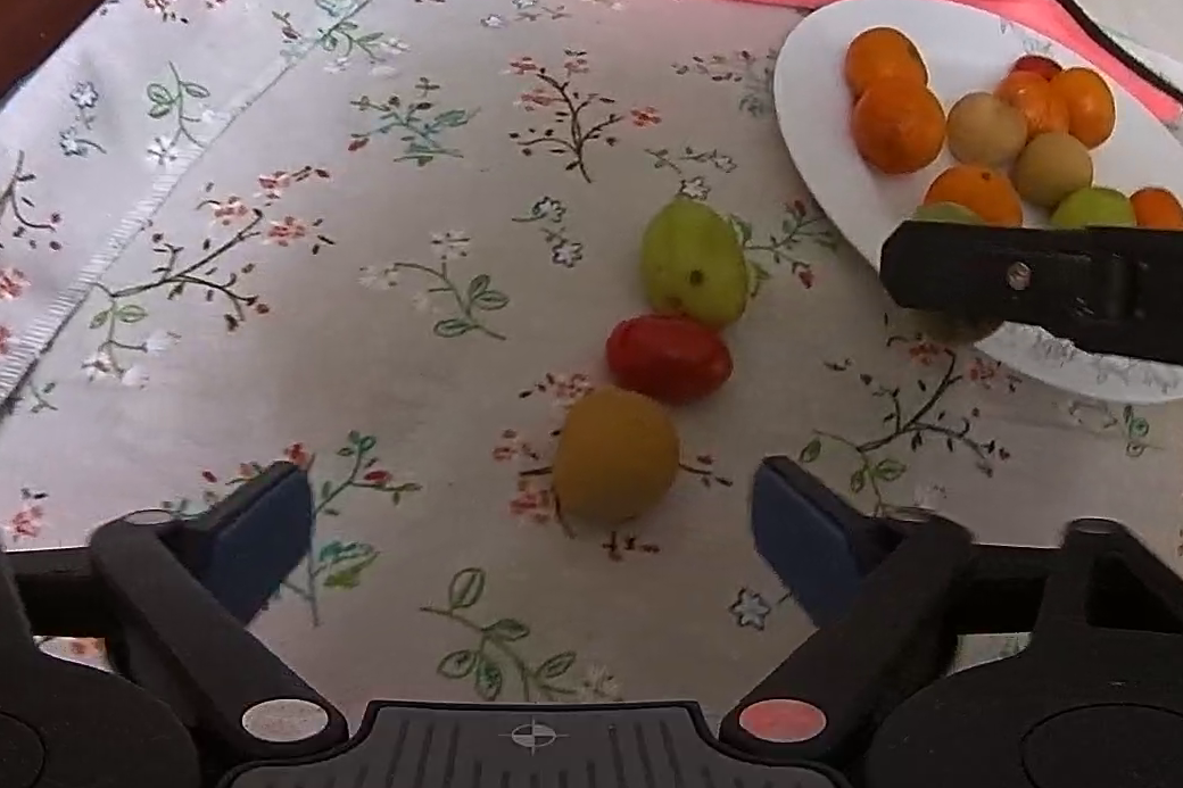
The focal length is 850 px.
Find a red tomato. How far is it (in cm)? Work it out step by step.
Location: (670, 357)
Edge pixels: (606, 359), (730, 359)
Apparent span = 730 − 606 = 124 px
Real span ≈ 3.1 cm
Distance from the camera = focal length × real span / apparent span = 850 × 3.1 / 124 = 21.2 cm
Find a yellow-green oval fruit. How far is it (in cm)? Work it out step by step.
Location: (620, 445)
Edge pixels: (601, 523), (633, 392)
Apparent span = √((633 − 601)² + (523 − 392)²) = 135 px
Real span ≈ 3.0 cm
Distance from the camera = focal length × real span / apparent span = 850 × 3.0 / 135 = 18.9 cm
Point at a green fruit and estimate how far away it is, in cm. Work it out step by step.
Location: (695, 270)
Edge pixels: (641, 246), (750, 277)
Apparent span = √((750 − 641)² + (277 − 246)²) = 113 px
Real span ≈ 2.9 cm
Distance from the camera = focal length × real span / apparent span = 850 × 2.9 / 113 = 21.8 cm
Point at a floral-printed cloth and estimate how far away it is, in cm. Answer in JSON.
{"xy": [322, 198], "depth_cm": 24.4}
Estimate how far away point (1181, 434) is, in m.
0.217
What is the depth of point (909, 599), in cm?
7.7
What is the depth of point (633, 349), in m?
0.207
